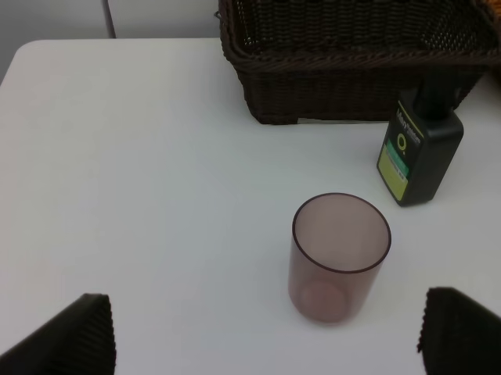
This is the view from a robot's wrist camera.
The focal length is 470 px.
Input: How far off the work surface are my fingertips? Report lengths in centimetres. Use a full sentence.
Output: To bring its tips level with the work surface, the hand must descend 24.2 cm.
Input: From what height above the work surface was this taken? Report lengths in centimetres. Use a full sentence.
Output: The camera is 35.5 cm above the work surface.
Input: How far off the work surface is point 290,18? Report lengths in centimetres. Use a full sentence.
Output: Point 290,18 is 4.6 cm above the work surface.
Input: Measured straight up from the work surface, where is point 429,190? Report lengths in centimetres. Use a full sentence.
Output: Relative to the work surface, the height of point 429,190 is 2.3 cm.
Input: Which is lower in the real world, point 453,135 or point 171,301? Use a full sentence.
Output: Of point 453,135 and point 171,301, point 171,301 is lower.
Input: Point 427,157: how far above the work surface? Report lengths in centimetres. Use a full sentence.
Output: Relative to the work surface, the height of point 427,157 is 7.5 cm.
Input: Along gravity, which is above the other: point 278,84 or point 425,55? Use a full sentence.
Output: Of point 278,84 and point 425,55, point 425,55 is higher.
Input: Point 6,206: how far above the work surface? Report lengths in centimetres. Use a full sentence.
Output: Point 6,206 is 0.0 cm above the work surface.
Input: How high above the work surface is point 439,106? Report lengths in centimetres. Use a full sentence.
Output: Point 439,106 is 11.4 cm above the work surface.
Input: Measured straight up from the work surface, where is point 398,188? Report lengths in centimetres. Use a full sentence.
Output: Point 398,188 is 1.8 cm above the work surface.
